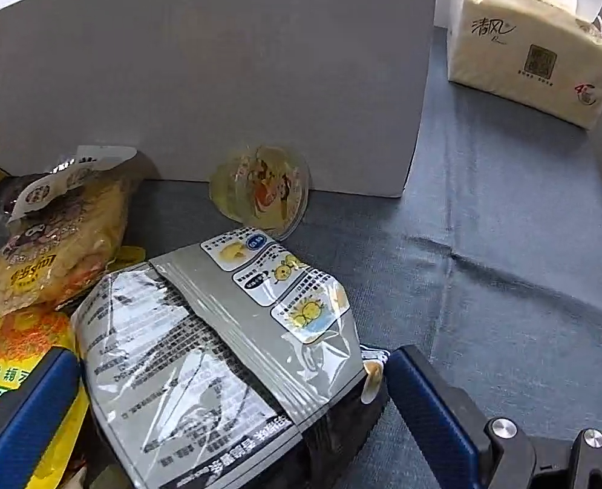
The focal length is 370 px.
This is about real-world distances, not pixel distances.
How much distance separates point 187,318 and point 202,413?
0.029 metres

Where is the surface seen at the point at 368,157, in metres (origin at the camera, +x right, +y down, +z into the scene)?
(0.031, -0.039, 0.164)

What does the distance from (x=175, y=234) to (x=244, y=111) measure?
0.067m

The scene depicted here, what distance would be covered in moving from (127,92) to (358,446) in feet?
0.563

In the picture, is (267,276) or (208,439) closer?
(208,439)

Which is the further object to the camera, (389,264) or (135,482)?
(389,264)

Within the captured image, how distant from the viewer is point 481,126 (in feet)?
0.718

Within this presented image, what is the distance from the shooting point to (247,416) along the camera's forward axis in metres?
0.082

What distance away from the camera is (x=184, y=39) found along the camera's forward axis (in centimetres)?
12.2

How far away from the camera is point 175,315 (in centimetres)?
10.0

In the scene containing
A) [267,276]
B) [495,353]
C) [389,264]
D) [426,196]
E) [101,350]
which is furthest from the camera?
[426,196]

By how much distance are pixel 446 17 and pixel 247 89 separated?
0.301m

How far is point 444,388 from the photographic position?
0.291 ft

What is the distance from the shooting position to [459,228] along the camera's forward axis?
17.2 cm

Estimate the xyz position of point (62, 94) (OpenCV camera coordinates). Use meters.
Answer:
(-0.113, -0.075, 0.144)

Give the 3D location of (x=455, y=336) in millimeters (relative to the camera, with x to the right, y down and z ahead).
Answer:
(65, 37, 141)

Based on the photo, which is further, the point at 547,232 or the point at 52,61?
the point at 547,232

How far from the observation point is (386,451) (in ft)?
0.384

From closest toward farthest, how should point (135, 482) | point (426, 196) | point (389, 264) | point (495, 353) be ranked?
1. point (135, 482)
2. point (495, 353)
3. point (389, 264)
4. point (426, 196)

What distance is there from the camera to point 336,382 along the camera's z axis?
0.294 ft

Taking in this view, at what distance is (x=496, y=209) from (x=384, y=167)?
6.9cm

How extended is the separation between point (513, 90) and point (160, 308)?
276mm

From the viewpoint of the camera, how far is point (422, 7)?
4.05 inches
